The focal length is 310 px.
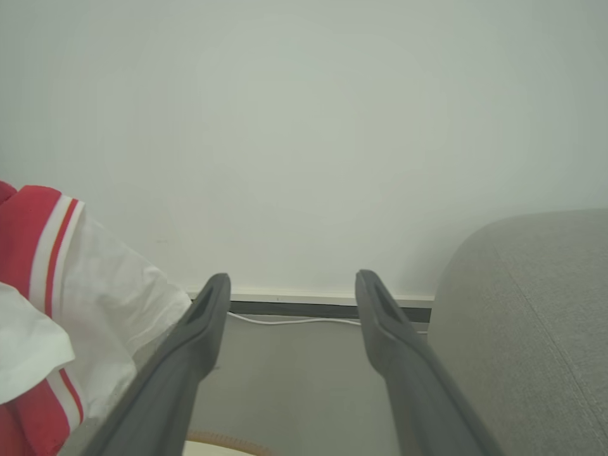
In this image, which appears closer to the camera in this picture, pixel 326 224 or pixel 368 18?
pixel 368 18

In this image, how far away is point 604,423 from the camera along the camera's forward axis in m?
0.190

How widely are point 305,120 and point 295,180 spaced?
0.108 meters

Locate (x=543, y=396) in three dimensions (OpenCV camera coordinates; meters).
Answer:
(0.181, 0.127, 0.230)

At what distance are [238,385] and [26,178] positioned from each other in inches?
25.66

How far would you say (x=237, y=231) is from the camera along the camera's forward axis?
665 mm

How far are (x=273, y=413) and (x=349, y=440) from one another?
14.4cm

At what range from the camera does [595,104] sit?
461mm

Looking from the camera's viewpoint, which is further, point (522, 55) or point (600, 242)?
point (522, 55)

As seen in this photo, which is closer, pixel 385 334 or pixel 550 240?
pixel 385 334

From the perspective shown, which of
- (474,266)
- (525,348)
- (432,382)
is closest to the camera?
(432,382)

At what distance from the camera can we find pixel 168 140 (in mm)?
575

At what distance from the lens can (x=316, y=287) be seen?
28.40 inches

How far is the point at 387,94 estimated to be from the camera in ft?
1.612

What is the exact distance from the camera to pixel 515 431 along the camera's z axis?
242 millimetres

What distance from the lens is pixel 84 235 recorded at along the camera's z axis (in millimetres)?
200

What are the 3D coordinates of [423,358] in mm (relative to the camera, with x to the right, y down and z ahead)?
(28, 31, 73)

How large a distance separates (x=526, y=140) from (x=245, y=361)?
652mm

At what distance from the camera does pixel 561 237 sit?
344mm

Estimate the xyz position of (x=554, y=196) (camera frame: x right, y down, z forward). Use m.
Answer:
(0.417, -0.052, 0.540)

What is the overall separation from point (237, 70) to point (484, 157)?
415 millimetres

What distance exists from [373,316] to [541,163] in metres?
0.569

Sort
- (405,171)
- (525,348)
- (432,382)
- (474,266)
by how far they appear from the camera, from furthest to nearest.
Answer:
(405,171) > (474,266) > (525,348) > (432,382)
